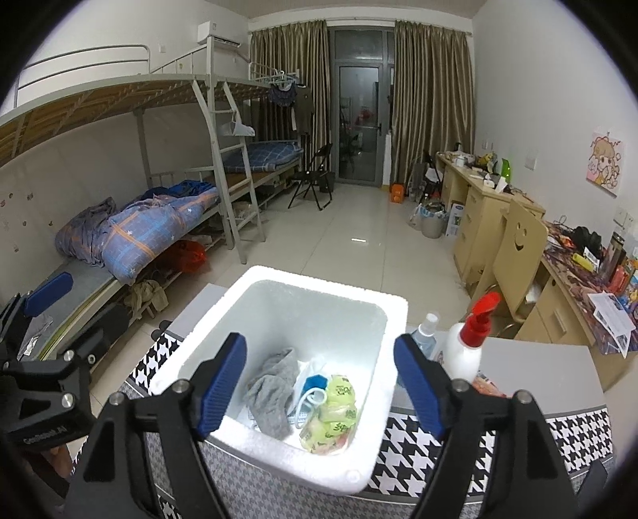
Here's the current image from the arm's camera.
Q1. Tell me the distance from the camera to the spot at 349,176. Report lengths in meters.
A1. 3.66

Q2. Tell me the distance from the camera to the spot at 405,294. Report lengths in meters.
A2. 1.61

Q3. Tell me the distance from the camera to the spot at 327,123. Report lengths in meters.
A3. 3.12

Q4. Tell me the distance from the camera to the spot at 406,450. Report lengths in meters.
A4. 0.23

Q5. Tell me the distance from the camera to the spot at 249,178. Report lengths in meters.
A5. 1.85

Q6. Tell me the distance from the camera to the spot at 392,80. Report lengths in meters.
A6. 2.58

